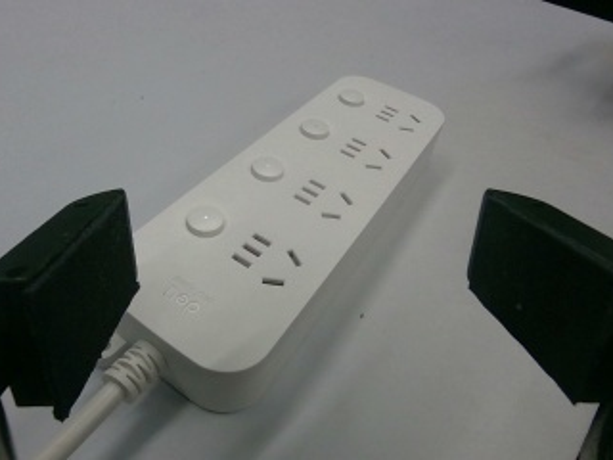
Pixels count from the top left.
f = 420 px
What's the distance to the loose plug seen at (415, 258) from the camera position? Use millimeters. I don't see a loose plug.
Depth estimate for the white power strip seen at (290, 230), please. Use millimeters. about 163 millimeters
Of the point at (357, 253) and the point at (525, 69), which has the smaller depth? the point at (357, 253)
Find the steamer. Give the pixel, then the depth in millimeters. I'd need a view that shows the steamer, and this one doesn't.
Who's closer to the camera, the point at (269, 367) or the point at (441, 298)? the point at (269, 367)
